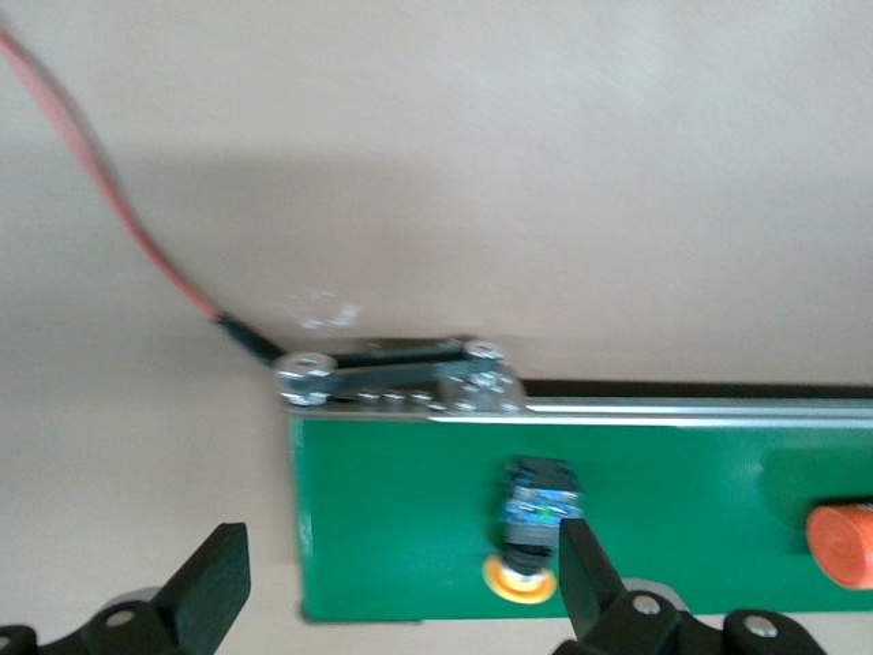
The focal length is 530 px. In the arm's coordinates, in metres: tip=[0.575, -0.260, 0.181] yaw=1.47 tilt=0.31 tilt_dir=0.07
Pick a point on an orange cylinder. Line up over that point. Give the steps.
Orange cylinder: pixel (838, 528)
Going straight down, the gripper lands at: (407, 318)
Offset right in the image ≈ 0.254 m
Offset up in the image ≈ -0.114 m
Image right, in the arm's axes = (cos(yaw), sin(yaw)) = (cos(1.47), sin(1.47)) = (0.101, 0.995)
Image up, in the arm's axes = (-sin(yaw), cos(yaw)) = (-0.995, 0.101)
Move = offset right * image right + offset up * image up = 0.254 * (0.101, 0.995) + (-0.114) * (-0.995, 0.101) = (0.139, 0.241) m
Target = tip + move = (0.575, -0.260) + (0.139, 0.241) = (0.714, -0.019) m
Length of the move = sqrt(0.139^2 + 0.241^2) = 0.278 m
Lined up before moving (within 0.02 m)? 0.278 >= 0.02, so no
